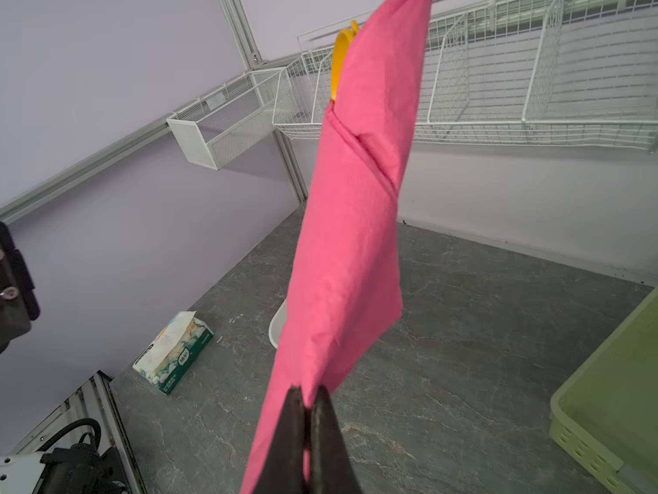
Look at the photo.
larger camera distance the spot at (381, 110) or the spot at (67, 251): The spot at (67, 251)
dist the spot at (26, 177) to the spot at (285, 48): 59.1 centimeters
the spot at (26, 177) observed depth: 48.8 centimeters
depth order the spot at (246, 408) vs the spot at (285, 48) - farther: The spot at (285, 48)
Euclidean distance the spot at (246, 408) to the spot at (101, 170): 52.1 centimeters
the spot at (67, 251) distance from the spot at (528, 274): 89.8 centimeters
